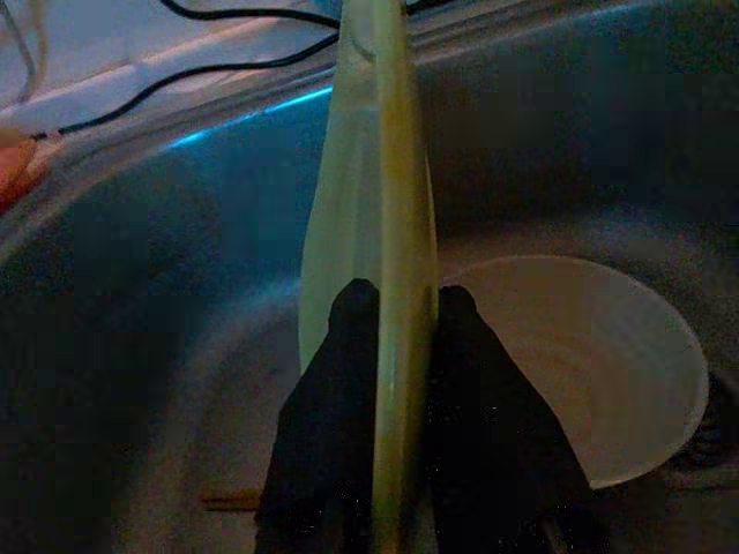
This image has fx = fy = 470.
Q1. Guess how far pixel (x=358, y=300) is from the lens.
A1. Approx. 0.082 metres.

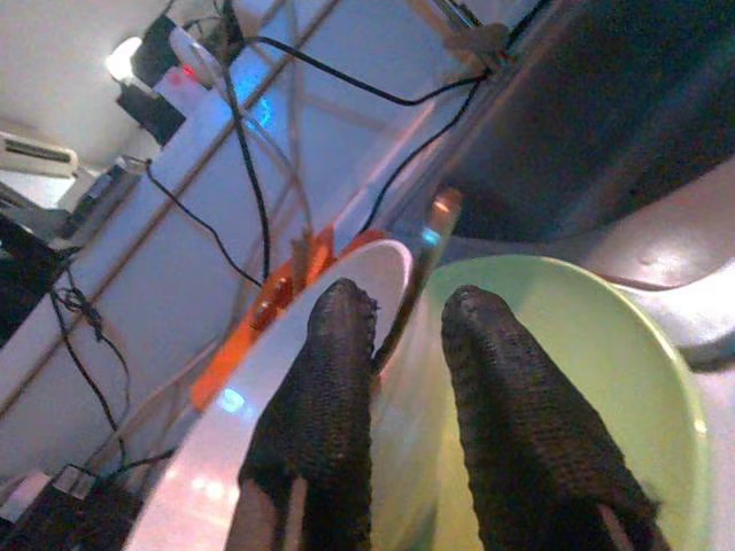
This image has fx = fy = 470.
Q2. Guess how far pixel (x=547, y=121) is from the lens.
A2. Approx. 0.491 metres.

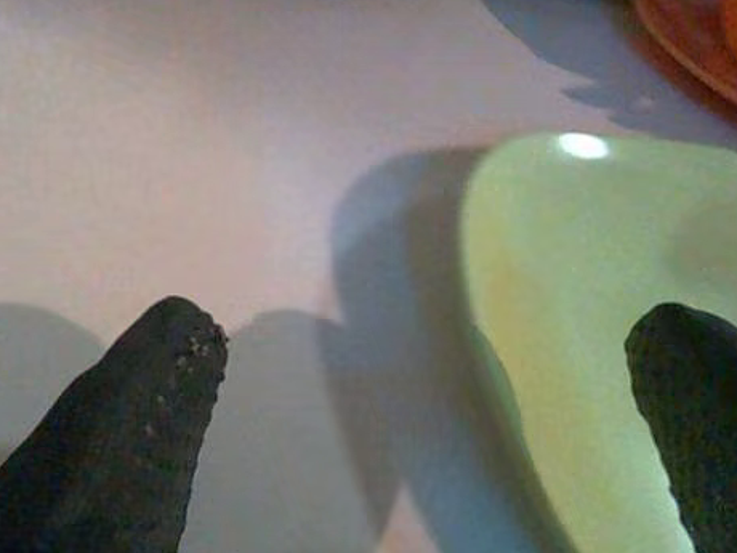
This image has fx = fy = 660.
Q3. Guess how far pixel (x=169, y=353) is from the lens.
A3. Approx. 0.081 metres.

